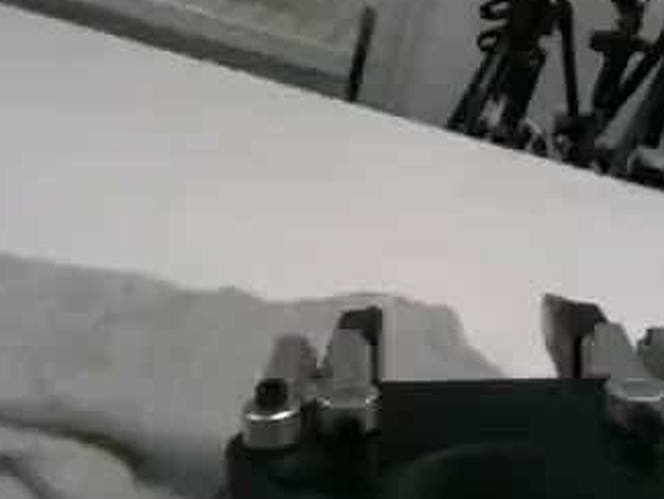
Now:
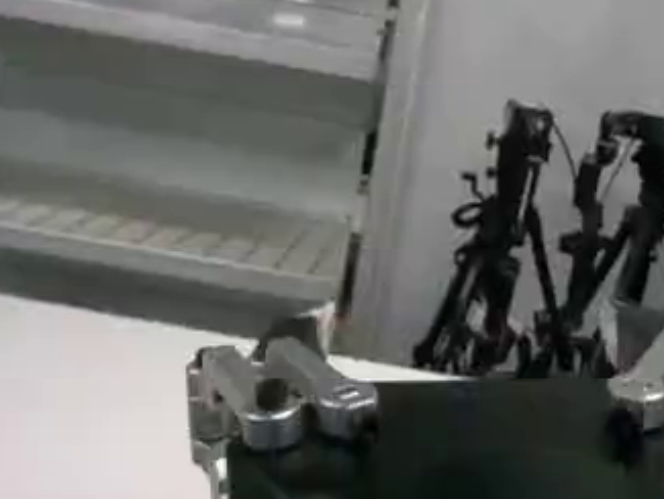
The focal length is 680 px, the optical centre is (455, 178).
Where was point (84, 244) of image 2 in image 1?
out of view
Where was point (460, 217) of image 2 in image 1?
[490, 10]
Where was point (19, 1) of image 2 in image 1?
out of view
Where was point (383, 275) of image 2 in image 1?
[403, 69]
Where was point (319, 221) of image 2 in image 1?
out of view
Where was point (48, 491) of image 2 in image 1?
[9, 160]
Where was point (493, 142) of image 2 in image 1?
out of view
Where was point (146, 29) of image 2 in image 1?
out of view
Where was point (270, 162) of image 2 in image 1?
out of view
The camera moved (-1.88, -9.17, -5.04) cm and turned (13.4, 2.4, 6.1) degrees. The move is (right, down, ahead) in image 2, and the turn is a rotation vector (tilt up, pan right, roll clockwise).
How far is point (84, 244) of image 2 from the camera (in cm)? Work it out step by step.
Match in image 1: out of view, so can't triangulate
Depth: about 108.8 cm
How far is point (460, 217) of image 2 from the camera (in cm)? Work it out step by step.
Match in image 1: (490, 10)
Lens distortion: small
Without the rotation = (490, 10) rotated by (-13.4, -2.4, -6.1) degrees = (452, 171)
Disparity in y = 171 - 217 = -46 px
Pixels from centre = 171 - 178 = -7 px
Depth = (focal length * move down - pixels from centre * move ahead) / disparity = (680 * (-9.17) - (-7) * (-5.04)) / (-46) = (-6235.6 - 35.28) / (-46) = -6270.88 / (-46) = 136.3 cm
